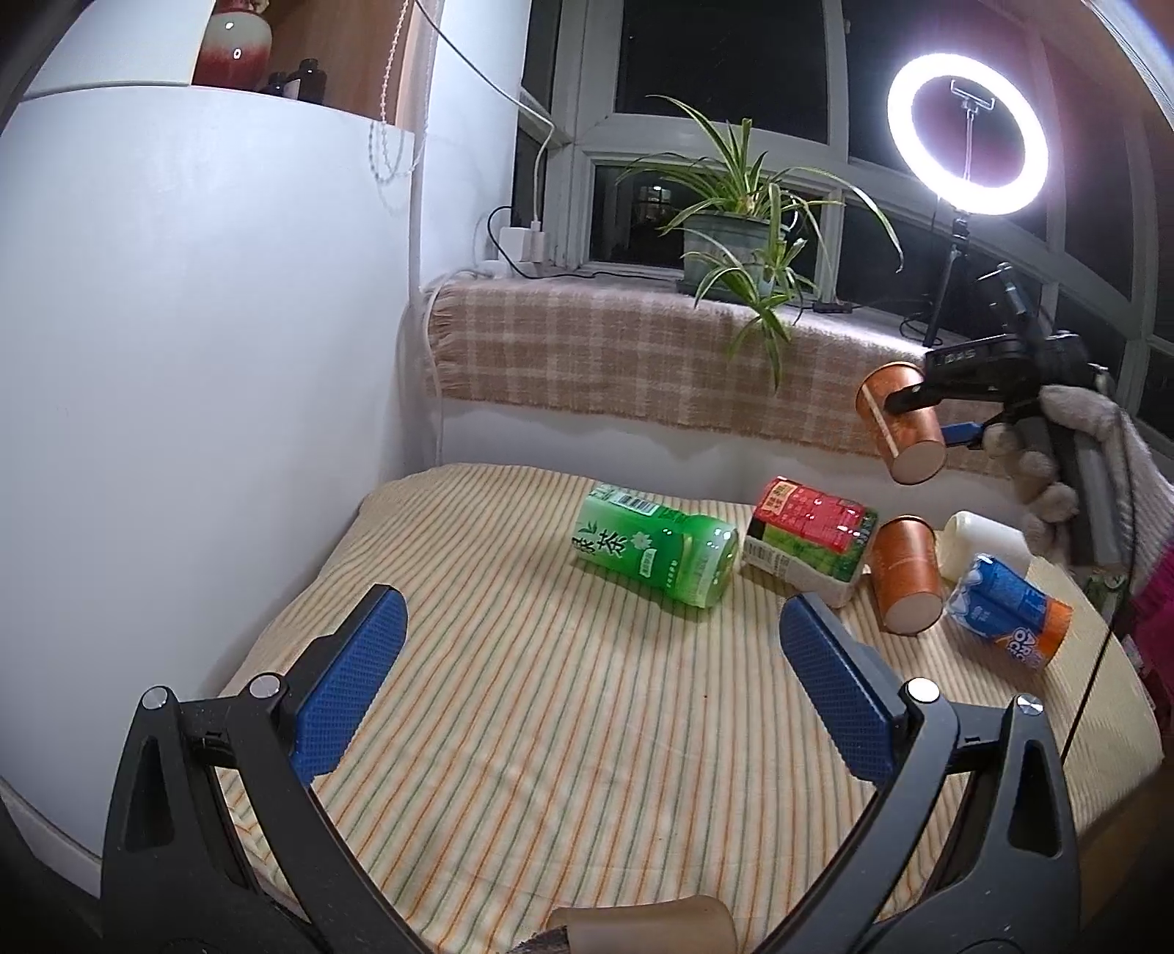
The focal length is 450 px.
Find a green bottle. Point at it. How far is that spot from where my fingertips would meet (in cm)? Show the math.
Where the fingertips would meet: pixel (587, 582), depth ≈ 13.1 cm
Green bottle: pixel (682, 555), depth ≈ 29.3 cm
Ahead = object depth - fingertip depth = 29.3 - 13.1 = 16.2 cm
Right of the fingertips ≈ 6.3 cm
Down from the fingertips ≈ 2.6 cm
Distance = √(ahead² + right² + down²) = √(16.2² + 6.3² + 2.6²) = 17.6 cm
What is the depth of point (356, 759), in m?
0.178
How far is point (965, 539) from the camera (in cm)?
30.8
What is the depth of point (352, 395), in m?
0.403
